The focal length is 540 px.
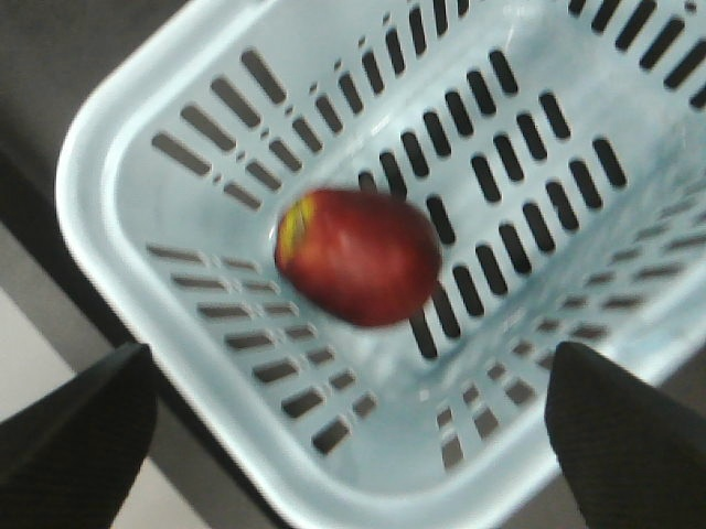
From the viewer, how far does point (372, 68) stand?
29.6 cm

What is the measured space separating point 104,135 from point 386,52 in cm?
14.2

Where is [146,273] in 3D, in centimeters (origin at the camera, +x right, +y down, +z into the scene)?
(-7.4, 0.9, 19.9)

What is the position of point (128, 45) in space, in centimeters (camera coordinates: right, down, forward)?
(-15.7, -14.5, 39.2)

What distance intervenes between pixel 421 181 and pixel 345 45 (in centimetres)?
10.1

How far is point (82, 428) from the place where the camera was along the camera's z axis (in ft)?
0.278

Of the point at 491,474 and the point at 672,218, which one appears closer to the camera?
the point at 491,474

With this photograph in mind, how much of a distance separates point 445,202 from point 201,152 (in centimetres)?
14.7

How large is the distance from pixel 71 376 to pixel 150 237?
185mm

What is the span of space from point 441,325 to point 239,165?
0.142 m

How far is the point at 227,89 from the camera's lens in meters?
0.244

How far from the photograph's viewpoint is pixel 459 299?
31.0cm

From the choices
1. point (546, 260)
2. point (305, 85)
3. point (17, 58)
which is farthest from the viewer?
point (17, 58)

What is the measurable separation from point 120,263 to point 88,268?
1.1 centimetres

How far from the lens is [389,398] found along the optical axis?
0.960 feet

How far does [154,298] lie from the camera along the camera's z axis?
19.7cm

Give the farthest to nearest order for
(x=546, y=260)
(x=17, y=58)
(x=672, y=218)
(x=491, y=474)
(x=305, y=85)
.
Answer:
1. (x=17, y=58)
2. (x=546, y=260)
3. (x=672, y=218)
4. (x=305, y=85)
5. (x=491, y=474)

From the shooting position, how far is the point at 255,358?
218 millimetres

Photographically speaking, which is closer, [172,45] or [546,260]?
[172,45]

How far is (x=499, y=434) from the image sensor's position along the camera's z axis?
0.685 ft

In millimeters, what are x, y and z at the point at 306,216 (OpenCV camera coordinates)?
(-22, -16, 271)

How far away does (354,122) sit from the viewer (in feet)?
1.015

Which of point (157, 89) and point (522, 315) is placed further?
point (522, 315)
